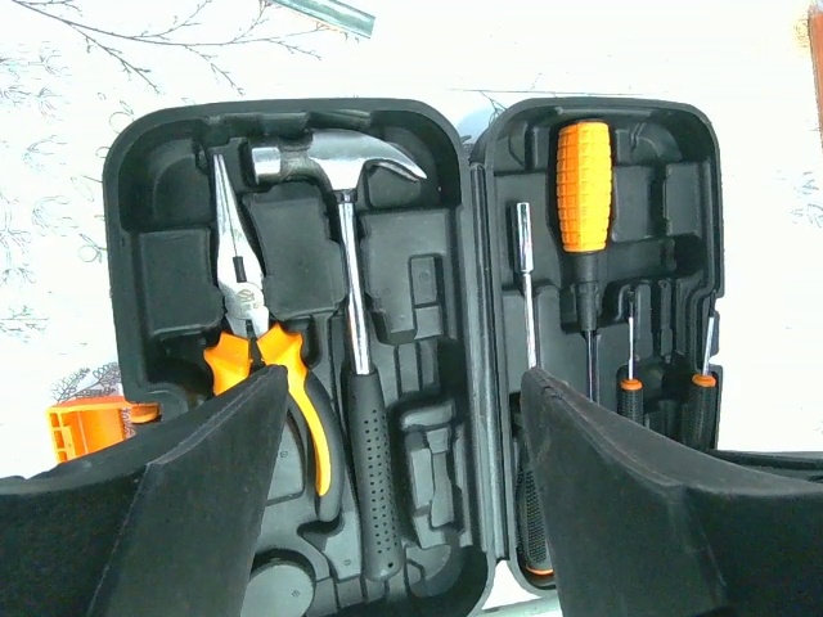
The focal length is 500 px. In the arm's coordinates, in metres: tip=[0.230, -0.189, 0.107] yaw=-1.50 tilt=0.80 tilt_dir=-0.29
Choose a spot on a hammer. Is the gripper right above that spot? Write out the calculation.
Hammer: at (332, 157)
Spot straight below the gripper: (344, 334)
Gap right in the image ≈ -0.006 m
Gap up in the image ≈ 0.075 m
Image right, in the arm's axes = (cos(yaw), sin(yaw)) = (cos(-1.50), sin(-1.50)) = (0.071, -0.997)
Image up, in the arm's axes = (-sin(yaw), cos(yaw)) = (0.997, 0.071)
Move = gap right × image right + gap up × image up = -0.006 × (0.071, -0.997) + 0.075 × (0.997, 0.071) = (0.074, 0.011) m
New position = tip + move = (0.230, -0.189) + (0.074, 0.011) = (0.304, -0.178) m
Distance to move = √(0.074² + 0.011²) = 0.075 m
Lined up (within 0.02 m)? 0.075 ≥ 0.02, so no
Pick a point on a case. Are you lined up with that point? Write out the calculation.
Case: at (446, 324)
Spot straight below the gripper: (344, 334)
Gap right in the image ≈ 0.046 m
Gap up in the image ≈ 0.004 m
Image right, in the arm's axes = (cos(yaw), sin(yaw)) = (cos(-1.50), sin(-1.50)) = (0.071, -0.997)
Image up, in the arm's axes = (-sin(yaw), cos(yaw)) = (0.997, 0.071)
Move = gap right × image right + gap up × image up = 0.046 × (0.071, -0.997) + 0.004 × (0.997, 0.071) = (0.007, -0.046) m
New position = tip + move = (0.230, -0.189) + (0.007, -0.046) = (0.237, -0.235) m
Distance to move = √(0.007² + (-0.046)²) = 0.047 m
Lined up (within 0.02 m)? 0.047 ≥ 0.02, so no
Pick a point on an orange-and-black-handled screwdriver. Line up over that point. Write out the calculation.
Orange-and-black-handled screwdriver: at (698, 411)
Spot straight below the gripper: (344, 334)
Gap right in the image ≈ 0.206 m
Gap up in the image ≈ -0.055 m
Image right, in the arm's axes = (cos(yaw), sin(yaw)) = (cos(-1.50), sin(-1.50)) = (0.071, -0.997)
Image up, in the arm's axes = (-sin(yaw), cos(yaw)) = (0.997, 0.071)
Move = gap right × image right + gap up × image up = 0.206 × (0.071, -0.997) + (-0.055) × (0.997, 0.071) = (-0.040, -0.209) m
New position = tip + move = (0.230, -0.189) + (-0.040, -0.209) = (0.190, -0.398) m
Distance to move = √((-0.040)² + (-0.209)²) = 0.213 m
Lined up already (within 0.02 m)? 0.213 ≥ 0.02, so no
